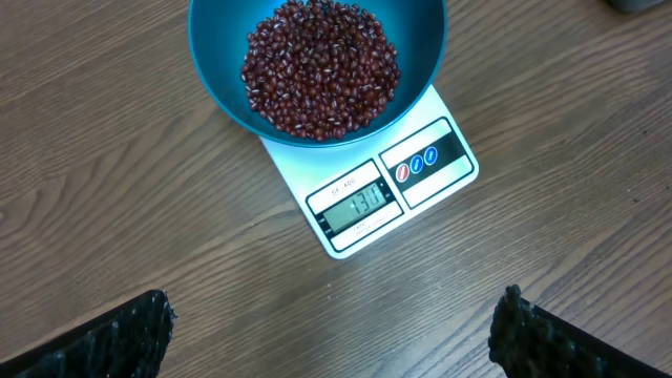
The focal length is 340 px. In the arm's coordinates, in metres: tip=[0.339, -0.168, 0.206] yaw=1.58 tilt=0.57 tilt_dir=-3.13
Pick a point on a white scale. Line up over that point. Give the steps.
White scale: pixel (368, 183)
Going straight down, the gripper lands at: (336, 256)
Error right in the picture ≈ 0.027 m
Error up in the picture ≈ 0.063 m
Picture right, in the arm's axes = (cos(yaw), sin(yaw)) = (cos(1.58), sin(1.58)) = (-0.009, 1.000)
Picture up, in the arm's axes = (-sin(yaw), cos(yaw)) = (-1.000, -0.009)
Move = error right · picture right + error up · picture up = 0.027 · (-0.009, 1.000) + 0.063 · (-1.000, -0.009) = (-0.063, 0.026) m
New position = tip + move = (0.339, -0.168) + (-0.063, 0.026) = (0.276, -0.142) m
Length of the move = √((-0.063)² + 0.026²) = 0.068 m
Lined up already (within 0.02 m)? 0.068 ≥ 0.02, so no
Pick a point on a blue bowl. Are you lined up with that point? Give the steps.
Blue bowl: pixel (223, 19)
Going straight down, the gripper lands at: (336, 256)
Error right in the picture ≈ -0.084 m
Error up in the picture ≈ 0.174 m
Picture right, in the arm's axes = (cos(yaw), sin(yaw)) = (cos(1.58), sin(1.58)) = (-0.009, 1.000)
Picture up, in the arm's axes = (-sin(yaw), cos(yaw)) = (-1.000, -0.009)
Move = error right · picture right + error up · picture up = -0.084 · (-0.009, 1.000) + 0.174 · (-1.000, -0.009) = (-0.173, -0.086) m
New position = tip + move = (0.339, -0.168) + (-0.173, -0.086) = (0.166, -0.254) m
Length of the move = √((-0.173)² + (-0.086)²) = 0.193 m
Lined up (within 0.02 m)? 0.193 ≥ 0.02, so no
